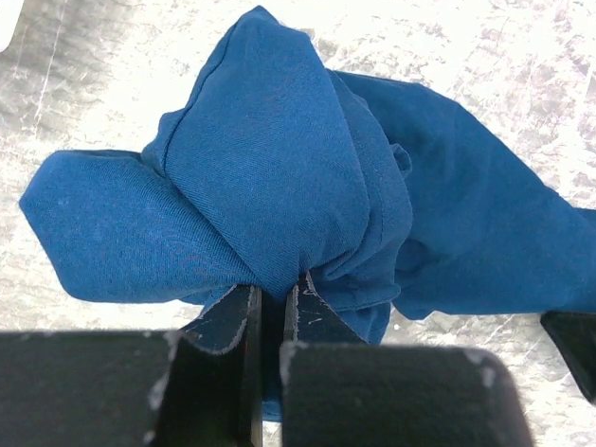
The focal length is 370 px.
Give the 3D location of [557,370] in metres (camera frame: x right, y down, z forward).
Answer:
(0.223, 0.126, 0.315)

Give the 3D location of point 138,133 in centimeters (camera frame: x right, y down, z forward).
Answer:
(-12.1, -6.8, 27.9)

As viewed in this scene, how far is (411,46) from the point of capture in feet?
0.925

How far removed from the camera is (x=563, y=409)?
1.044 ft

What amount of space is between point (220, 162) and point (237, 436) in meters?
0.084

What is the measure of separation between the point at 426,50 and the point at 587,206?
18.3cm

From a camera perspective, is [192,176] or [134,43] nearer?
[192,176]

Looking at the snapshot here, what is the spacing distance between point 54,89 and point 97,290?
226 millimetres

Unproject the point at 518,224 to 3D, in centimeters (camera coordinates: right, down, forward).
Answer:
(16.6, 0.1, 27.7)

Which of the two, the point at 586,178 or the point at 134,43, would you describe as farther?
the point at 586,178

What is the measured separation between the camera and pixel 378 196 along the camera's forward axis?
0.151 metres

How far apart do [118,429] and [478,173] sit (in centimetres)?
28.6

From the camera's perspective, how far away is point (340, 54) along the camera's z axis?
0.280 m

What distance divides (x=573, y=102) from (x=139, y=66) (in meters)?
0.338

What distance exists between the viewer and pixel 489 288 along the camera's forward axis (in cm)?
28.0

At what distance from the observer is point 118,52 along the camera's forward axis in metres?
0.273

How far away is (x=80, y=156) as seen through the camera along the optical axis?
133mm

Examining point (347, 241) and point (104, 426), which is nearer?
point (104, 426)

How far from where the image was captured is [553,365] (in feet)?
1.030

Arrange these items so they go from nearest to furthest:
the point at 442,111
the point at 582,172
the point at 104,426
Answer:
1. the point at 104,426
2. the point at 442,111
3. the point at 582,172

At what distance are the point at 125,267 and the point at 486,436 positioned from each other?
114mm

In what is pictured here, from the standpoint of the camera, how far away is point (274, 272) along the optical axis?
11.5 cm

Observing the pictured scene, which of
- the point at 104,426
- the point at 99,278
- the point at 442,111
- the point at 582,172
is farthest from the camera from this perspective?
the point at 582,172
